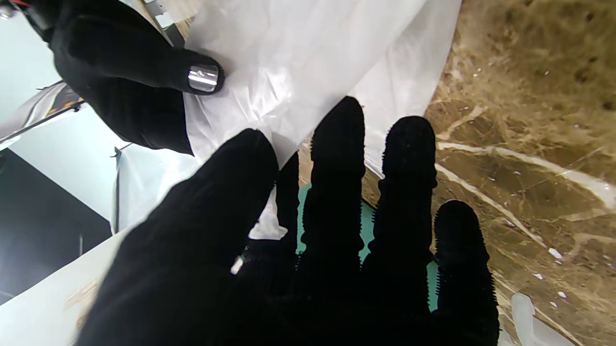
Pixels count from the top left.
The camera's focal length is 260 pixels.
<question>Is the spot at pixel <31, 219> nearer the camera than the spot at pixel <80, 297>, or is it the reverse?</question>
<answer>The spot at pixel <80, 297>.</answer>
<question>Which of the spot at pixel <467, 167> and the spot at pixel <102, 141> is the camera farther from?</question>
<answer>The spot at pixel <102, 141>.</answer>
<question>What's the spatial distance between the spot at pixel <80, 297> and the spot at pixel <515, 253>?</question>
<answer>109.0 cm.</answer>
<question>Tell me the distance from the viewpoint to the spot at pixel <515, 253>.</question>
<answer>15.5 cm.</answer>
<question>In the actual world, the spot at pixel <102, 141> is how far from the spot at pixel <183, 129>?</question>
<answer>304.6 cm.</answer>
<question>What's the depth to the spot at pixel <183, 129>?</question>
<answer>17.7 cm.</answer>
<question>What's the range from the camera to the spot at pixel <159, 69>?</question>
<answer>13.0 cm.</answer>
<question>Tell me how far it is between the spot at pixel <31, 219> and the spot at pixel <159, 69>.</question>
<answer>337.5 cm.</answer>
